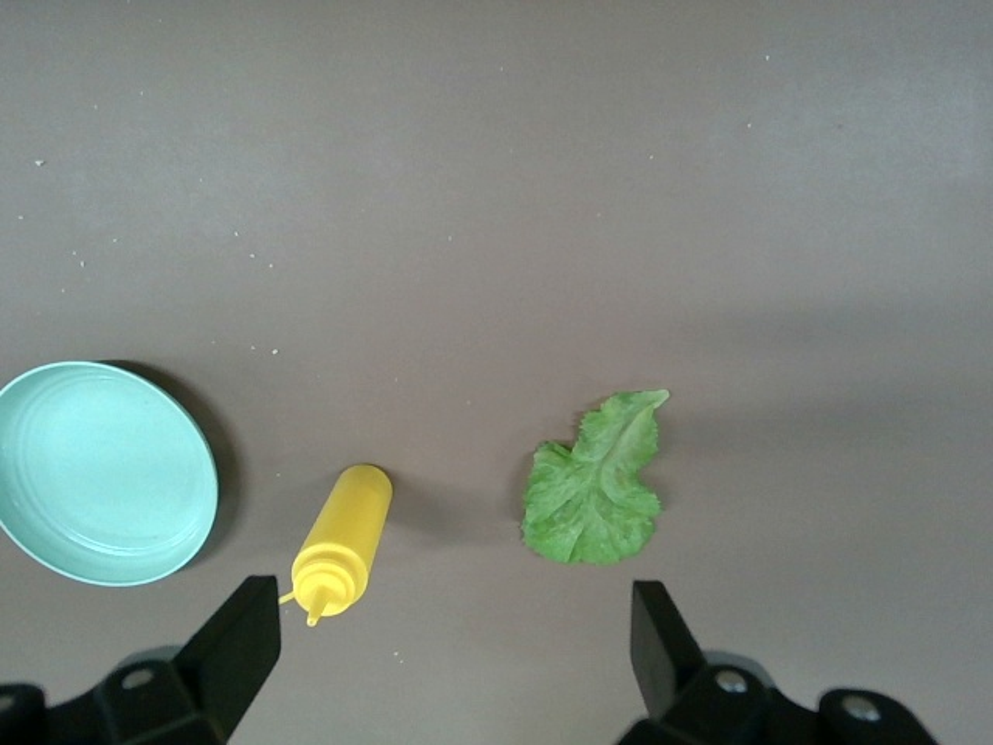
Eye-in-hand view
The lettuce leaf seen at <591, 512>, relative to the gripper: left side or right side? Answer in a sentence. Answer: Relative to the gripper, the lettuce leaf seen at <591, 512> is on the right.
Horizontal alignment with the yellow squeeze bottle seen at <332, 565> requires moving which way, left or right? Answer in a sentence. Answer: Horizontally, the yellow squeeze bottle seen at <332, 565> is offset from the gripper to the left.
How far ahead of the fingertips, along the approach axis, is the lettuce leaf seen at <591, 512>, in cm? Answer in a sentence. Answer: In the pointing direction, the distance still to close between the jaws and the lettuce leaf seen at <591, 512> is 32.7 centimetres.
